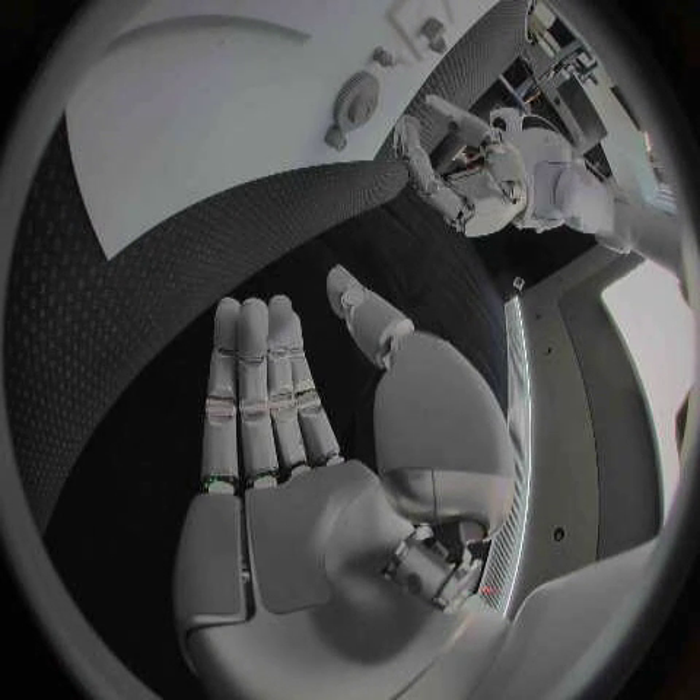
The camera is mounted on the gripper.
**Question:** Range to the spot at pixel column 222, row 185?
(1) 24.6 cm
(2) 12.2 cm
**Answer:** 2

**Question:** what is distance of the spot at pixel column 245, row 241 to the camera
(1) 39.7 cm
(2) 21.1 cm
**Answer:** 2

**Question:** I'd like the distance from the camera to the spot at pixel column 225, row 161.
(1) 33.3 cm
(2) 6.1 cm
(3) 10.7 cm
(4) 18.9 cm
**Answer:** 3

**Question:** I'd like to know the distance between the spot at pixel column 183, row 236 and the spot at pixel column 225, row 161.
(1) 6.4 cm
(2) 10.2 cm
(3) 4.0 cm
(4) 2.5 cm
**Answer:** 1

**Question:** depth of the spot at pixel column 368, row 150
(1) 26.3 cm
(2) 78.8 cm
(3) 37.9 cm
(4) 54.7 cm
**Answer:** 1

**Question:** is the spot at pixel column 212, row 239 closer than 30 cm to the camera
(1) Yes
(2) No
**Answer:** 1

